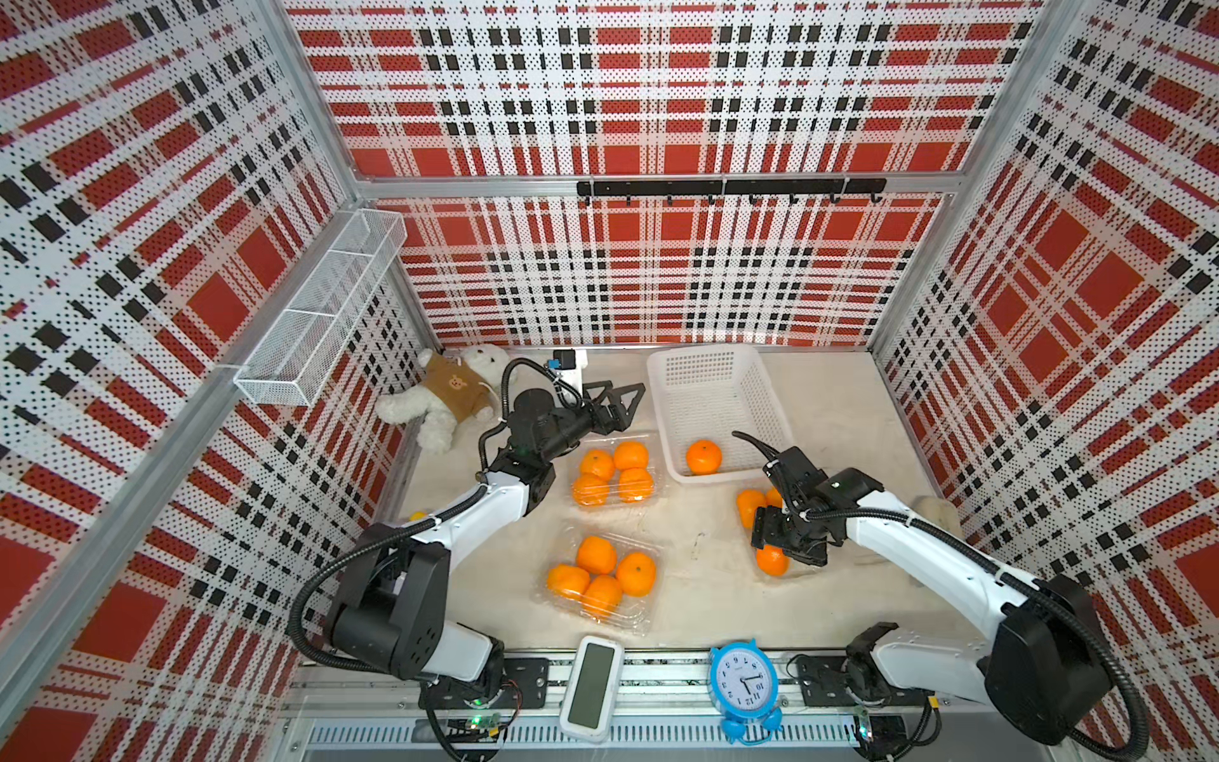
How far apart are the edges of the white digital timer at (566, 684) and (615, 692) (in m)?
0.076
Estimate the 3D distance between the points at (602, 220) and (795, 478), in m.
0.666
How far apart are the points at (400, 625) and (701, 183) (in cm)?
85.9
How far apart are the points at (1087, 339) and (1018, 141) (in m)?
0.385
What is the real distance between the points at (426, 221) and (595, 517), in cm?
71.6
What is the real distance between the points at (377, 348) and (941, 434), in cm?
125.6
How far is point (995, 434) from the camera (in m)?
0.865
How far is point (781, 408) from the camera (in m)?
0.974
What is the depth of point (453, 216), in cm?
97.7
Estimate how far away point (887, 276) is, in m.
1.104
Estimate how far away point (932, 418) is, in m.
1.052
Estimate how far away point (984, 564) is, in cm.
46.3
